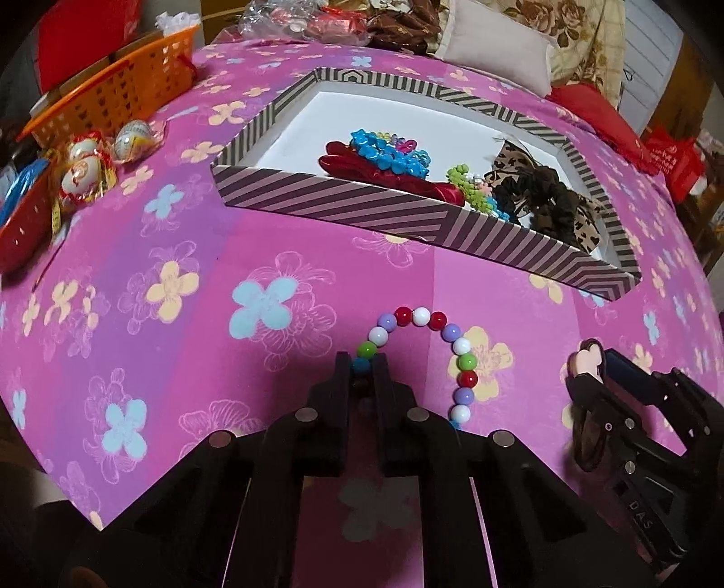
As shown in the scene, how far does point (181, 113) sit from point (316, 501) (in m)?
0.43

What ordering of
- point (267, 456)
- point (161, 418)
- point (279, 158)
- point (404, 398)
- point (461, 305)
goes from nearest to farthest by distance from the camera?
point (267, 456)
point (404, 398)
point (161, 418)
point (461, 305)
point (279, 158)

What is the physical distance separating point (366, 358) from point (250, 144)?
0.17 meters

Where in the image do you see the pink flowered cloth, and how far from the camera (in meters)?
(136,317), 0.129 meters

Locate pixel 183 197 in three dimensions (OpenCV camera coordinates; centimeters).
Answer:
(-13.7, -7.7, 17.7)

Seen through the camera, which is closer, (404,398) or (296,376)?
(404,398)

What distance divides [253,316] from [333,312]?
1.67 inches

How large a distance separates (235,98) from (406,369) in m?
0.38

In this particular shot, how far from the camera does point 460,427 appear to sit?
0.12 meters

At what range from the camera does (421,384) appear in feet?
0.42

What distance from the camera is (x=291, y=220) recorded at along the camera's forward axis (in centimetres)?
17.1

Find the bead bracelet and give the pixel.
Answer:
(421, 317)

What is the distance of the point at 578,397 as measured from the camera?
12.1 cm

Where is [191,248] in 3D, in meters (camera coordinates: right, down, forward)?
(-0.107, -0.031, 0.155)

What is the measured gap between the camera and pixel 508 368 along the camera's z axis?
0.14 m

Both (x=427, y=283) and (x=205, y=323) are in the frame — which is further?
(x=427, y=283)

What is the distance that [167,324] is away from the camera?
13.0cm

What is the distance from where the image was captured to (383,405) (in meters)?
0.08

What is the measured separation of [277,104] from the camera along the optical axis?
195mm
